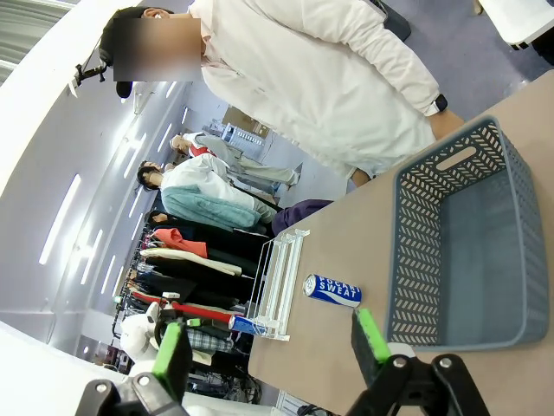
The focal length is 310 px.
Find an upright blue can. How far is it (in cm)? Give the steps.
Pixel: (331, 289)
Opposite edges: (329, 303), (335, 281)
Apparent span = √((335 − 329)² + (303 − 281)²) = 23 px
Physical span ≈ 5.0 cm
Depth = focal length × physical span / apparent span = 310 × 5.0 / 23 = 67.4 cm
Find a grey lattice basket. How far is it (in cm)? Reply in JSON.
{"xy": [415, 261], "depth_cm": 47.6}
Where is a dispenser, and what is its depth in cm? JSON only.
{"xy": [282, 276], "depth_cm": 112.9}
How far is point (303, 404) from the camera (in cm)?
86.7
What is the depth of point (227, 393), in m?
3.079
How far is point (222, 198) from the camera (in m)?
2.098
